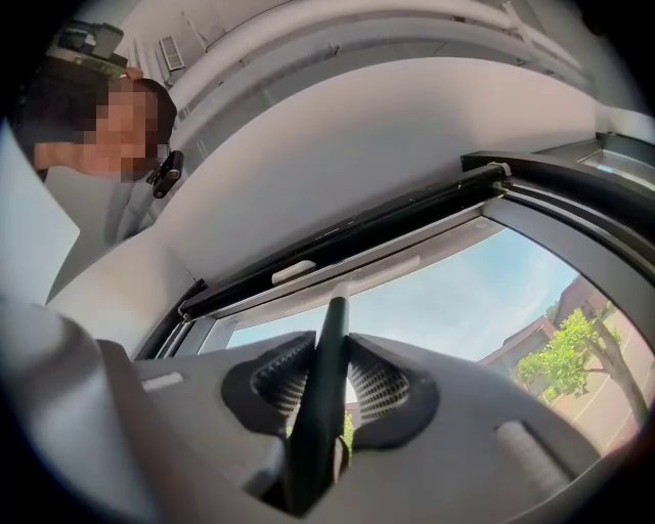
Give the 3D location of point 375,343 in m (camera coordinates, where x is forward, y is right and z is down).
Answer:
(0.088, 0.026, 0.048)

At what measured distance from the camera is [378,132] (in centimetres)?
21.9

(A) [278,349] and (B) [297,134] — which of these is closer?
(A) [278,349]

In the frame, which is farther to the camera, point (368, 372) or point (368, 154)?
point (368, 154)

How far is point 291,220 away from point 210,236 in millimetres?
213

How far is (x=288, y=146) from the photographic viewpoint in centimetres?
23.3

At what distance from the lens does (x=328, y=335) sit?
108 mm

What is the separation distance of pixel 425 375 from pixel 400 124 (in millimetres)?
339

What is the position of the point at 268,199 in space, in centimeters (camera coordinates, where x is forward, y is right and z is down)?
(28.2, -12.3, -12.7)

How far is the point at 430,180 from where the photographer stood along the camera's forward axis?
0.840 ft

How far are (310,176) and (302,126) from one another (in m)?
0.090

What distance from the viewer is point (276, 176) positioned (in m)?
0.260

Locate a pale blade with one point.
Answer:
(385,269)

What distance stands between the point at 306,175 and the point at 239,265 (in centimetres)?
26.9

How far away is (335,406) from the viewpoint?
0.067 metres

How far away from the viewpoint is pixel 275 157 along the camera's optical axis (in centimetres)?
24.1

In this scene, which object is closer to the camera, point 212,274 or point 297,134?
point 297,134

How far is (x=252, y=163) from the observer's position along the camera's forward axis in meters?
0.244
